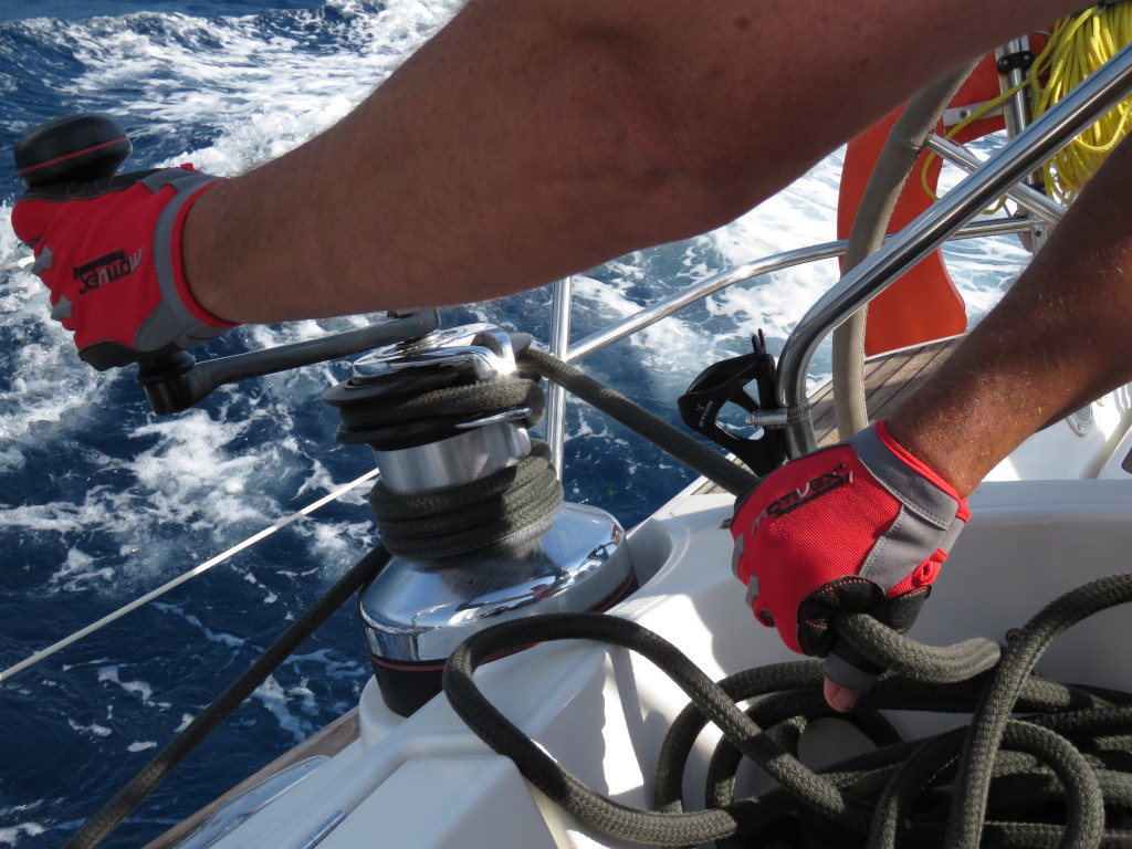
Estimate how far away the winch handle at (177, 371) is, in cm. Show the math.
Edges: (45, 122), (411, 340)
True size: about 34.9 cm
Apparent size = sqrt((411 - 45)^2 + (340 - 122)^2) = 426 px
Focal length: about 1020 px
Depth = focal length * true size / apparent size = 1020 * 34.9 / 426 = 83.6 cm
